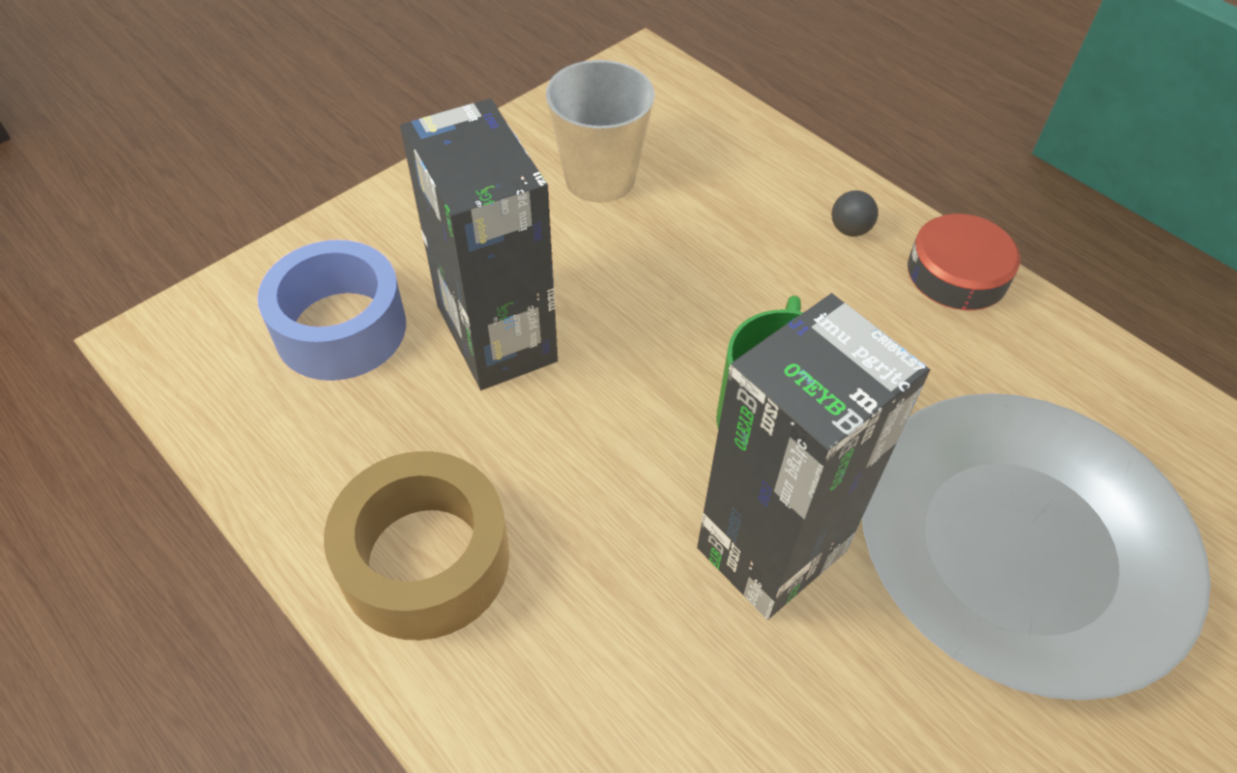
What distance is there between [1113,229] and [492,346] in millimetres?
1464

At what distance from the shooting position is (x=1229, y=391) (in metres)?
1.54

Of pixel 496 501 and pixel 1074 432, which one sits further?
pixel 1074 432

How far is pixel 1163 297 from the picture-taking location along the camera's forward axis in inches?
65.10

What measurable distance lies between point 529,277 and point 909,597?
1.088ft

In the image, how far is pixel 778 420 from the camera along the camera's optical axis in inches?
19.16

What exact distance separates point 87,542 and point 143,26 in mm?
1256

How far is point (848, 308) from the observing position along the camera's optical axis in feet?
1.70

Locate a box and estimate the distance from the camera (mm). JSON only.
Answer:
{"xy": [803, 449], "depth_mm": 482}

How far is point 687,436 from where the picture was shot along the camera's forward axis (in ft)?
2.36

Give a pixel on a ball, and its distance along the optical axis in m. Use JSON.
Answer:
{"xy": [854, 213], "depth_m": 0.814}

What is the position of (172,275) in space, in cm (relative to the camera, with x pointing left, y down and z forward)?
(76.3, -18.9, 164.5)

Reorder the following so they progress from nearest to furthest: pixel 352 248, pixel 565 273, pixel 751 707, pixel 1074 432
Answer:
1. pixel 751 707
2. pixel 1074 432
3. pixel 352 248
4. pixel 565 273

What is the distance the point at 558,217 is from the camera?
0.85 meters

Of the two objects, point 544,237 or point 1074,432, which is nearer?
point 544,237

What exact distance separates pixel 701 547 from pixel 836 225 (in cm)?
33.2

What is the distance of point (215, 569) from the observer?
1.33 metres

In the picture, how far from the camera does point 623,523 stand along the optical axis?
674mm

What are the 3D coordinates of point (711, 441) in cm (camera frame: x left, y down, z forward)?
(-6.9, 4.1, 71.6)
